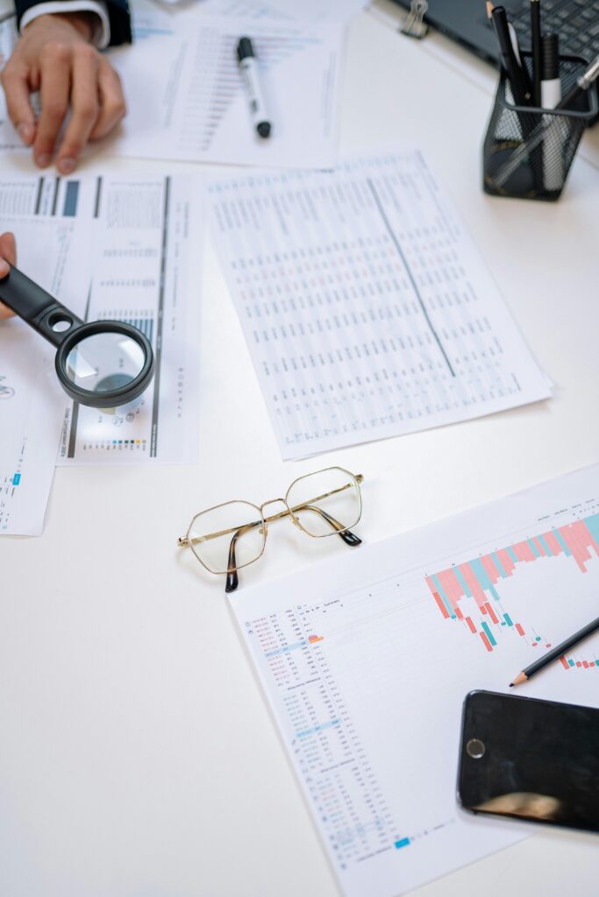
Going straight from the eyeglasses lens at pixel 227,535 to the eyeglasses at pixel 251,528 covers 1.8 cm.
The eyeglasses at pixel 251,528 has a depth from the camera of 76.1 cm.
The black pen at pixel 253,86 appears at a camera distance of 95.5 cm.
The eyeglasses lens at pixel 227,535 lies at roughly 75.8 cm from the camera.
